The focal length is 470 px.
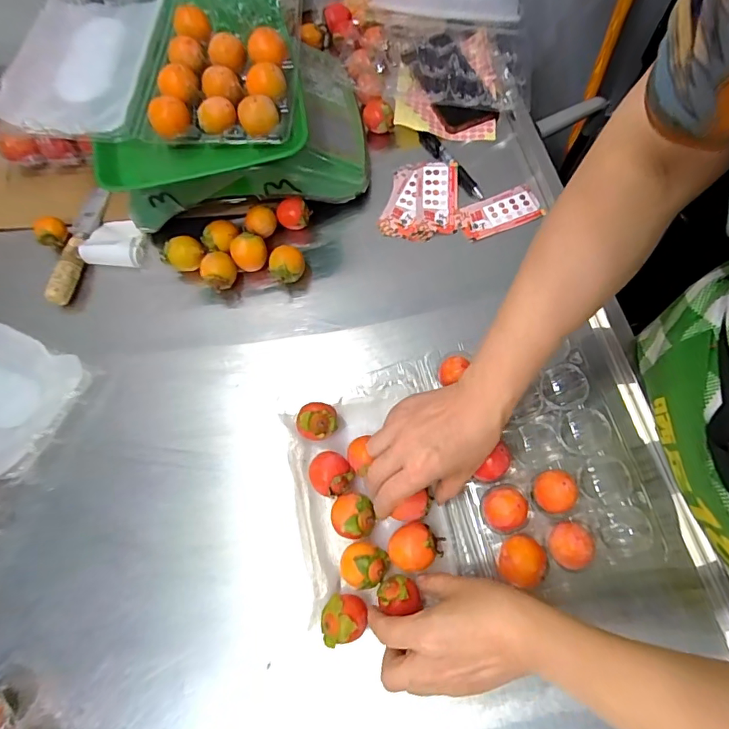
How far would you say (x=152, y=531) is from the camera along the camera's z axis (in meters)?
0.47

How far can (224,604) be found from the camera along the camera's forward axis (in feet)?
1.45

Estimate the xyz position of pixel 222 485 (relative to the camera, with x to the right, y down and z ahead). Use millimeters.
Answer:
(-141, 120, 482)

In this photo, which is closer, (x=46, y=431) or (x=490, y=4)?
(x=46, y=431)

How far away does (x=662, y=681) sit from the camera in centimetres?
24.7

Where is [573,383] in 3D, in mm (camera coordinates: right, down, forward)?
(207, 19, 451)

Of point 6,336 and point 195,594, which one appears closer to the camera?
point 195,594

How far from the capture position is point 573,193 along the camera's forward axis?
1.039ft

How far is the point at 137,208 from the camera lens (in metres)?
0.53

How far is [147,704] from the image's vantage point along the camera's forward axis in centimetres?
41.5

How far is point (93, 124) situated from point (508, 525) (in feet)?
1.83

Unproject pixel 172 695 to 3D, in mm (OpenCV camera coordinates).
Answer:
(-161, 280, 414)

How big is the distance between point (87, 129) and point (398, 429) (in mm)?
432

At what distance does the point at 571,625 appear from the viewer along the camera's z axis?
0.978 ft

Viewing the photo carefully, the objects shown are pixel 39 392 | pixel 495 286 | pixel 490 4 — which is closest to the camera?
pixel 39 392

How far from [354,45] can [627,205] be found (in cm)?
46.5

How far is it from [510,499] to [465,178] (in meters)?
0.39

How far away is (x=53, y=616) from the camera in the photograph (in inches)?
17.72

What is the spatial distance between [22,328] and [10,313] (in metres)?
0.02

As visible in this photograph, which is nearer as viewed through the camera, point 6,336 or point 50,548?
point 50,548

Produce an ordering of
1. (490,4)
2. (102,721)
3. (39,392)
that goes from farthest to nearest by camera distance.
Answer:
(490,4), (39,392), (102,721)

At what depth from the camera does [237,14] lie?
1.731ft

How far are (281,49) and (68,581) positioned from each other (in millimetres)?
570
